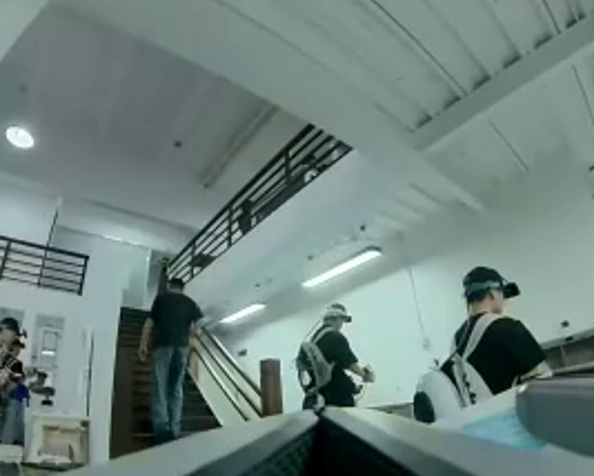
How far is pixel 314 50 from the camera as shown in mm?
1698

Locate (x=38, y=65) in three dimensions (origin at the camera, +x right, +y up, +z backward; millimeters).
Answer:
(-3589, 2429, -3779)

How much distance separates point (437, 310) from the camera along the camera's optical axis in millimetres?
3019

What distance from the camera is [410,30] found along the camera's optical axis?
5.240 feet

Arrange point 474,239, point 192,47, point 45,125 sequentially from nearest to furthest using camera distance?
point 192,47, point 474,239, point 45,125

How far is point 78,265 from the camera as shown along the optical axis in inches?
214.96

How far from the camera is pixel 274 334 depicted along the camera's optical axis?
4586 mm

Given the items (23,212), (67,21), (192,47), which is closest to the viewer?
(192,47)

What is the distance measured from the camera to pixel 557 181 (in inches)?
96.60

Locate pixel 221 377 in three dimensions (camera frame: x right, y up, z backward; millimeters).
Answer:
(-858, -1560, -3558)

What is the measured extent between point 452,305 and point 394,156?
5.247 ft

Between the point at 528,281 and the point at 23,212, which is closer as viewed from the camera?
the point at 528,281

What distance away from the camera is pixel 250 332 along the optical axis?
5023 millimetres

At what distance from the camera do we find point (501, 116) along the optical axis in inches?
84.56

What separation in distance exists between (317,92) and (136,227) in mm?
5798

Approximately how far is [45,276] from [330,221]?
5.07m

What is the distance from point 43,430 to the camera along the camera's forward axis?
1.91 m

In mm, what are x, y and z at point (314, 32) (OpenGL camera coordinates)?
(87, 1076, -1608)

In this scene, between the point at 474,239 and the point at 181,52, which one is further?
the point at 474,239

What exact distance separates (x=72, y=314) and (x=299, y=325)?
3749 millimetres

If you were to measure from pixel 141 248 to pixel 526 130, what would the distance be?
6680 mm

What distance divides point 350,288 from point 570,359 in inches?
93.63
